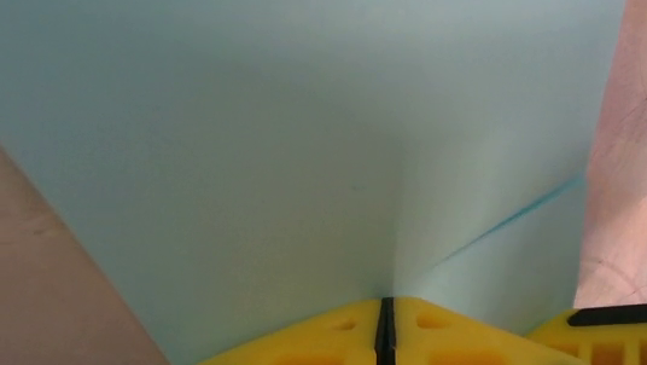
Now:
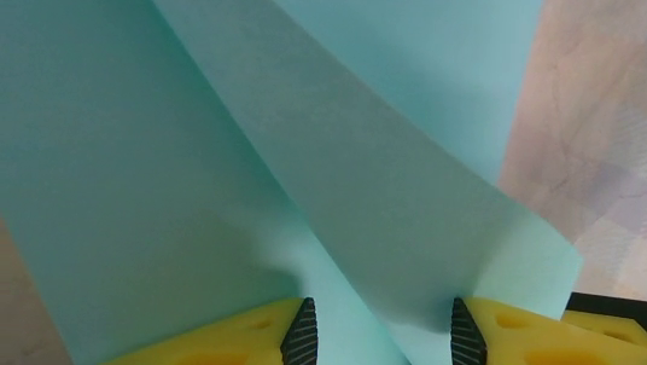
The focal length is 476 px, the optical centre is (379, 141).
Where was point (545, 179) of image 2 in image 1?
[637, 81]
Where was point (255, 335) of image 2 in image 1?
on the gripper
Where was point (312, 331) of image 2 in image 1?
on the gripper
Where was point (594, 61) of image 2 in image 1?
out of view
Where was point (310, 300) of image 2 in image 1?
on the gripper
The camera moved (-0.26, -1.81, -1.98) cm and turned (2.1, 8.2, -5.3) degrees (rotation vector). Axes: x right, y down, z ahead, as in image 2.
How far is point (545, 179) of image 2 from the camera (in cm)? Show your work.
In image 1: (637, 81)
Lens distortion: small
Without the rotation = (637, 81) rotated by (-2.1, -8.2, 5.3) degrees = (557, 121)
Parallax in y = 121 - 179 = -58 px
Pixels from centre = 121 - 141 = -20 px
Depth = (focal length * move down - pixels from centre * move ahead) / parallax = (476 * (-1.81) - (-20) * (-1.98)) / (-58) = (-861.56 - 39.6) / (-58) = -901.16 / (-58) = 15.5 cm
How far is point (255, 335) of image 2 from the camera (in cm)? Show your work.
In image 1: it moves with the camera, so can't triangulate
Estimated depth ~ 7.2 cm
